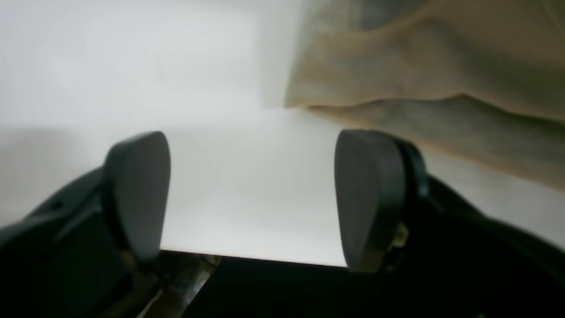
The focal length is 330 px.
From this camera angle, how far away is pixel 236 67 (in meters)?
0.18

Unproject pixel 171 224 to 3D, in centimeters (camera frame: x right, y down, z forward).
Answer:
(-7.2, 4.2, 20.8)

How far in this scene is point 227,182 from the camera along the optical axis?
195 mm

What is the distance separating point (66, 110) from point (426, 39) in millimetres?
220

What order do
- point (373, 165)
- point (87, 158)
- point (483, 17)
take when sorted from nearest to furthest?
point (373, 165) < point (483, 17) < point (87, 158)

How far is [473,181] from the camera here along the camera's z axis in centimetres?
16.6

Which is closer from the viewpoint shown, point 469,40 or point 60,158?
point 469,40

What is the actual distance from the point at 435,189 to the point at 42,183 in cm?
26.0

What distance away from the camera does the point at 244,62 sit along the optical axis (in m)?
0.18

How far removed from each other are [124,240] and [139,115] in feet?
0.46

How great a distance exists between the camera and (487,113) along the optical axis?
0.16 m

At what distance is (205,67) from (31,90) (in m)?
0.14

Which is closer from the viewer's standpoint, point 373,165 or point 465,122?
point 373,165

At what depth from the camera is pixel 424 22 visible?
0.523ft

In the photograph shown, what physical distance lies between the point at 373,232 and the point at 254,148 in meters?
0.12

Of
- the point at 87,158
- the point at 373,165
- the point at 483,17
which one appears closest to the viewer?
the point at 373,165

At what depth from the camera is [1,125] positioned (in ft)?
0.75

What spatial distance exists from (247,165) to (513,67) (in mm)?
136

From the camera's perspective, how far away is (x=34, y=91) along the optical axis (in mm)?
218

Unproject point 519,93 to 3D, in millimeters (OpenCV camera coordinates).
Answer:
(105, -29, 154)

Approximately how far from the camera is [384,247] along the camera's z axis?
3.24 inches

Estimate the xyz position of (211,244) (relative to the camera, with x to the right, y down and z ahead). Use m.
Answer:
(-0.045, 0.054, 0.203)
